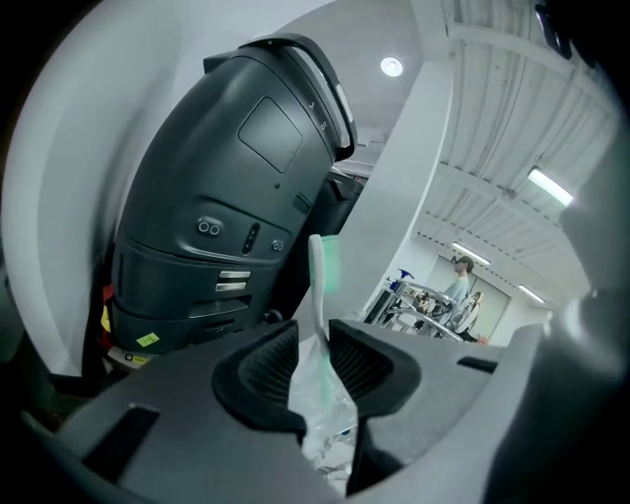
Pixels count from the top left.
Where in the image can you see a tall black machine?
225,197
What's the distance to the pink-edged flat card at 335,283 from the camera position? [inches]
No pink-edged flat card in this image.
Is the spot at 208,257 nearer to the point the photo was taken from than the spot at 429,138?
Yes.
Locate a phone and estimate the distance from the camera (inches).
Phone not visible.
